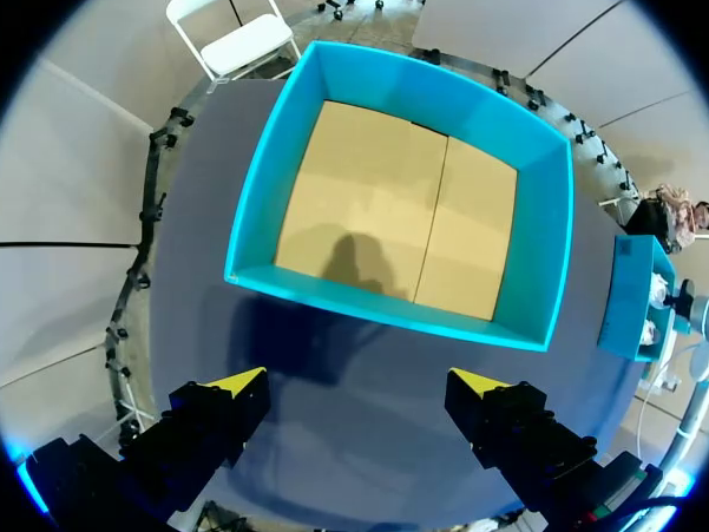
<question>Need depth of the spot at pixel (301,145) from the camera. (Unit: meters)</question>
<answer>roughly 0.321 meters</answer>
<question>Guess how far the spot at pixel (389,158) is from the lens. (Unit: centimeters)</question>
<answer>roughly 35.1 centimeters</answer>
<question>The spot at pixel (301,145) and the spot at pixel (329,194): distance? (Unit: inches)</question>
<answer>roughly 3.3 inches</answer>
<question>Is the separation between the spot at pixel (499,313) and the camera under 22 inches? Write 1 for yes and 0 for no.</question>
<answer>1</answer>
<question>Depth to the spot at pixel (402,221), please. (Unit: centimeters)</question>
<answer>roughly 35.5 centimeters</answer>
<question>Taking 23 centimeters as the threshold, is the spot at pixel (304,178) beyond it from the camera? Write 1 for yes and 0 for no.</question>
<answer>1</answer>
